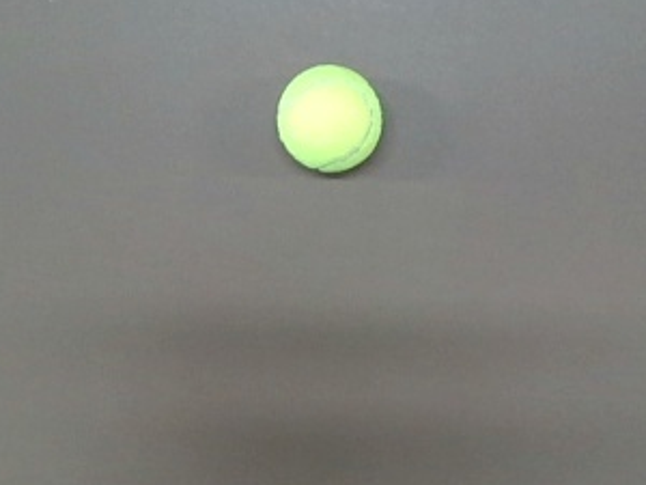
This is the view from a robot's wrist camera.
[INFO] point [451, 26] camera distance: 21.7in
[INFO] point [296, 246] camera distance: 22.8in
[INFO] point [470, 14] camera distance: 21.6in
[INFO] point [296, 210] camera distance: 22.6in
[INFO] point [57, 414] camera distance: 23.9in
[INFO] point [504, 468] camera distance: 23.3in
